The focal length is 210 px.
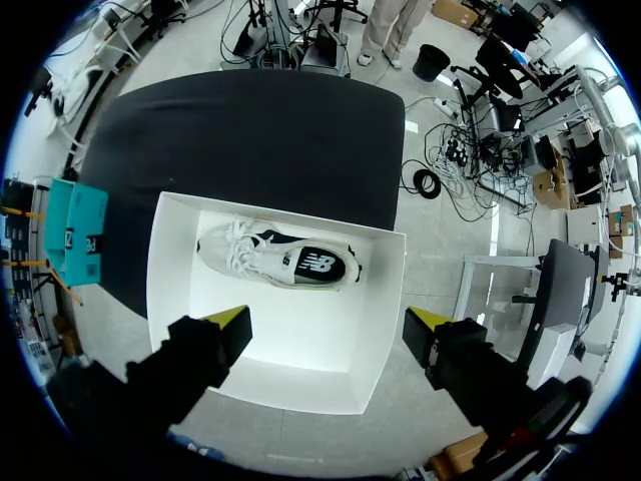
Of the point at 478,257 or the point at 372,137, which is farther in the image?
the point at 478,257

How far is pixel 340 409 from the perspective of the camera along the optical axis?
0.265m

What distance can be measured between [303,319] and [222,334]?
342mm

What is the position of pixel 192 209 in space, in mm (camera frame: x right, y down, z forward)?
(-259, -51, 354)

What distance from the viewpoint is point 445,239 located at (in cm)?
121.5

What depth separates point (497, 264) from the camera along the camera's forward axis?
0.885 m

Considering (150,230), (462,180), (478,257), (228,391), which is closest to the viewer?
(228,391)

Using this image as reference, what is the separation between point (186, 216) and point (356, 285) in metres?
0.353

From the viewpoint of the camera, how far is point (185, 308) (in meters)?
0.359

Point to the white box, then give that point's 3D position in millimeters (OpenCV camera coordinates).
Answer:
[170,260], at (-275, 43, 301)

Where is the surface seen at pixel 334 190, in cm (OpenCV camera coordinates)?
(1.8, -8.9, 41.0)

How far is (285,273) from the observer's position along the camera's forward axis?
28.7 centimetres

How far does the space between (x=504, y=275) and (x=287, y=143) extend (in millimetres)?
1731

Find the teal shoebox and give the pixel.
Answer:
[85, 234]

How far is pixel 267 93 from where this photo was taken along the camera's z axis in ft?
1.361

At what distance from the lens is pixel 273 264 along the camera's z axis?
0.973 ft

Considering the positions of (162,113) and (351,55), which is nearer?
(162,113)

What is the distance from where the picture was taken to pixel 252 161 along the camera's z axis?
1.326 ft

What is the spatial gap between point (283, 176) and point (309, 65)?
0.955 metres
